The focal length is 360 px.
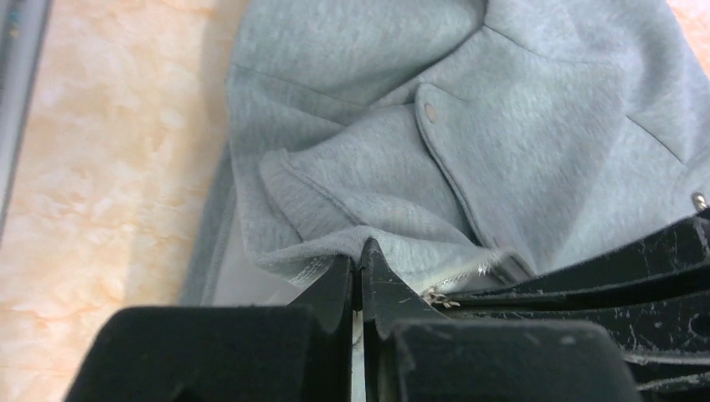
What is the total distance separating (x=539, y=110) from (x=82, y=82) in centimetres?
35.2

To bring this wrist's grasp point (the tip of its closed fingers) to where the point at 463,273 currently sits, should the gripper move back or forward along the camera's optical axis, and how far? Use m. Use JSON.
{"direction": "forward", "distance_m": 0.024}

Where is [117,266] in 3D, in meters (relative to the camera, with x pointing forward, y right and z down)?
(0.265, -0.180, 0.049)

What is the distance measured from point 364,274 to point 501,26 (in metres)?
0.271

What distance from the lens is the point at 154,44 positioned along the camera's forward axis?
265 mm

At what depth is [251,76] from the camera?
9.77 inches

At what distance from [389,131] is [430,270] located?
0.405 ft

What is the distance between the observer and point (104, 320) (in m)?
0.264

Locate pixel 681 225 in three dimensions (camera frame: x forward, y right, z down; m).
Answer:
(0.135, 0.121, 0.009)

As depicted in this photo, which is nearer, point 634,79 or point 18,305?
point 18,305

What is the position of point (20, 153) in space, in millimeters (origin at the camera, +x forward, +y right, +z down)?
(247, -235, -33)

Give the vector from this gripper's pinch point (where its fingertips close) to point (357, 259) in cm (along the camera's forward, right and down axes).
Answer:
(-3.0, -0.1, 0.0)

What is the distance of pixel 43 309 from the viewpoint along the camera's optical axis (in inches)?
10.00

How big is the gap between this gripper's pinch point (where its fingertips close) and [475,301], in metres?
0.068

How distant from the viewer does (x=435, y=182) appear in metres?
0.255

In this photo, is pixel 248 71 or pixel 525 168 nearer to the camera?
pixel 248 71

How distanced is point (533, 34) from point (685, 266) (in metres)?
0.238

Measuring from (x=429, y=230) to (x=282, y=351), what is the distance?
0.526ft

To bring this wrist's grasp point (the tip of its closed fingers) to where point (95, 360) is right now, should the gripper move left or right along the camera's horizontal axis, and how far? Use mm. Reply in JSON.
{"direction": "left", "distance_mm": 24}

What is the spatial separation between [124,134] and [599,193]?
0.405 metres

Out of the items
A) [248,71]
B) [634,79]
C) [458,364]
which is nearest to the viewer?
[458,364]

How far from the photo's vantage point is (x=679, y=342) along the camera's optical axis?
0.119 m

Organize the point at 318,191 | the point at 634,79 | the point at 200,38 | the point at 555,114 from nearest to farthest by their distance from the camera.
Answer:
1. the point at 318,191
2. the point at 200,38
3. the point at 555,114
4. the point at 634,79

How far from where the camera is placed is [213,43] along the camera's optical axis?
276mm

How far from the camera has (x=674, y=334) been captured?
12.1 cm

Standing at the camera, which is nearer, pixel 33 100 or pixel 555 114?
pixel 33 100

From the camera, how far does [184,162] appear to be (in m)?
0.274
